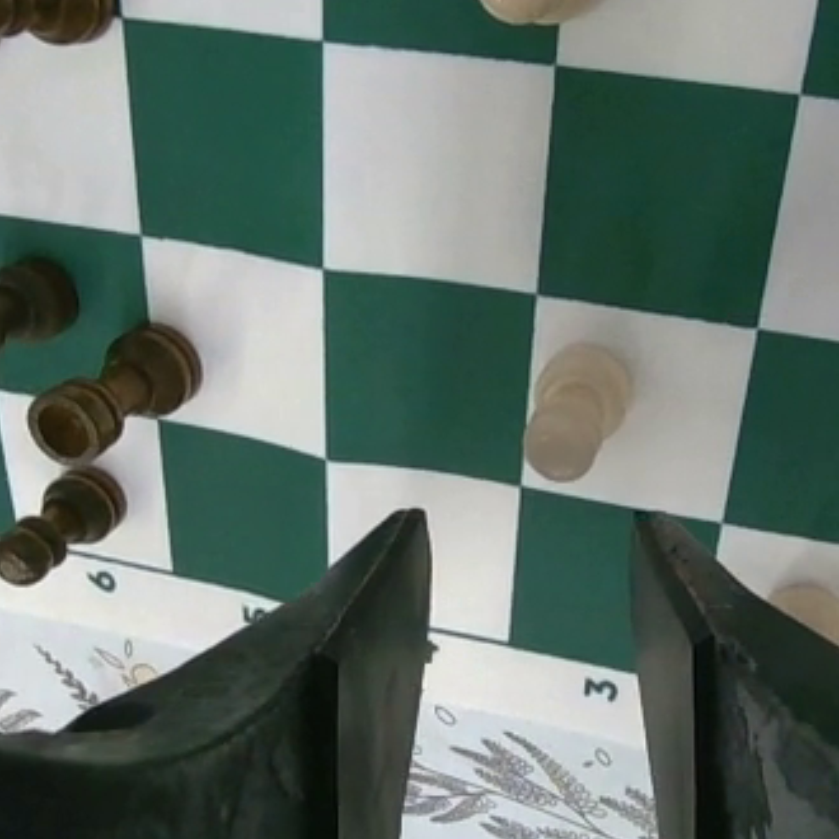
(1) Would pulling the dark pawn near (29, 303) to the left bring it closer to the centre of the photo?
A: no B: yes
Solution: A: no
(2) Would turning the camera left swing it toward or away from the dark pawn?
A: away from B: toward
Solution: B: toward
